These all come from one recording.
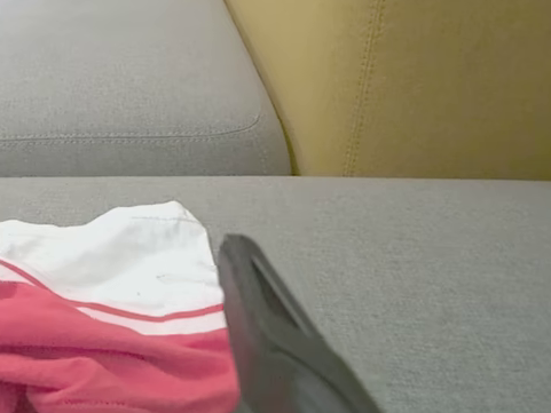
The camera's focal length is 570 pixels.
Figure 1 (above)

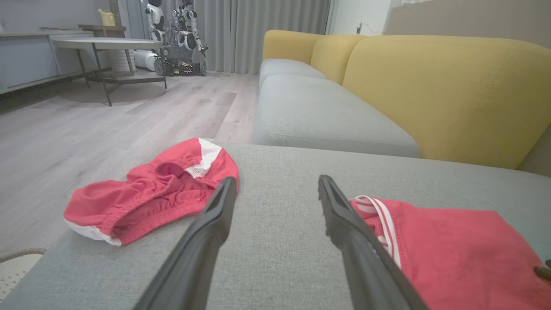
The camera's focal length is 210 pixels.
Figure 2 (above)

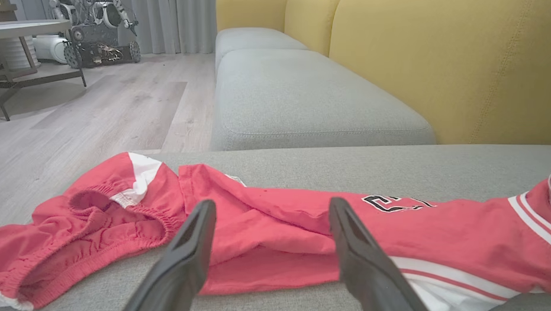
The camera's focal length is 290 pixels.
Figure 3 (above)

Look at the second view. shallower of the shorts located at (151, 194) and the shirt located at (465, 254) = The shirt
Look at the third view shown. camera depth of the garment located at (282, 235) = 26cm
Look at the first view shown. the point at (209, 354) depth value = 22cm
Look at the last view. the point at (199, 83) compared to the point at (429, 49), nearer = The point at (429, 49)
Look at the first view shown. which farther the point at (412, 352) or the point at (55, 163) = The point at (55, 163)
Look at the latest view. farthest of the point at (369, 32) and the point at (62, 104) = The point at (62, 104)
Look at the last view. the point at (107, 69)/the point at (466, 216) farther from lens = The point at (107, 69)
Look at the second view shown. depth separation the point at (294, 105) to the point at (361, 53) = 47cm
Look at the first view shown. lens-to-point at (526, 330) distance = 30cm
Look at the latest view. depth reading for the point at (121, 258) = 27cm
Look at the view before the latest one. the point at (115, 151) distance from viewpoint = 108cm
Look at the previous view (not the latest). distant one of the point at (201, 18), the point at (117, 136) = The point at (201, 18)
